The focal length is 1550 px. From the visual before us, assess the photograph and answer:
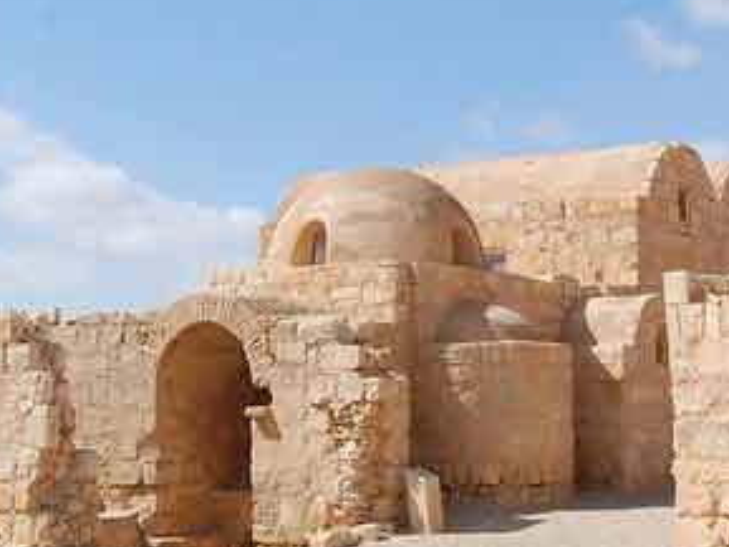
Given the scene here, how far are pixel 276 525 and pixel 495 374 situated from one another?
2.48 m

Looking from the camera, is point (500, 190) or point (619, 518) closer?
point (619, 518)

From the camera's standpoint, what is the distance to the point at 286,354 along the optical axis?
12.9m

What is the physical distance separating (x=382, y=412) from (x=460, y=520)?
124 cm

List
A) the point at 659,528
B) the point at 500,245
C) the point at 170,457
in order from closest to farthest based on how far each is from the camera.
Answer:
the point at 659,528, the point at 170,457, the point at 500,245

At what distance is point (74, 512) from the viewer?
12554mm

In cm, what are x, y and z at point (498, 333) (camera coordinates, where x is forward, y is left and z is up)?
(1484, -128, -58)

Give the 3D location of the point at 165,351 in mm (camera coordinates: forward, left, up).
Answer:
(13636, 1657, -662)

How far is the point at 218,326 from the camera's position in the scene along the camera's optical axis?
13532 mm

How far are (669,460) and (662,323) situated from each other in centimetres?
152

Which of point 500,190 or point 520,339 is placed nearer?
point 520,339

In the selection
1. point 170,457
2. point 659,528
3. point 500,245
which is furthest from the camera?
point 500,245

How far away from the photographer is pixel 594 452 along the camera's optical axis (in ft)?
50.5

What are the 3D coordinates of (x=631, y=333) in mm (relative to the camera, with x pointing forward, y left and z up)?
(15470, -2691, -621)

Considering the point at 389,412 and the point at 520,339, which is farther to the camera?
the point at 520,339

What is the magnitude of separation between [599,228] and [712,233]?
7.34 ft

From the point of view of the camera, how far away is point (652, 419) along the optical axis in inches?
600

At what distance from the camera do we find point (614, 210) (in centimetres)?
2039

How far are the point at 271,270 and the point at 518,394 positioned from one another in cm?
335

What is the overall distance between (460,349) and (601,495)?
214cm

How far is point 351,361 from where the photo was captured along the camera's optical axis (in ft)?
41.5

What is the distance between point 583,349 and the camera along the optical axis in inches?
621

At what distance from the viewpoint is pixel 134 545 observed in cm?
1339
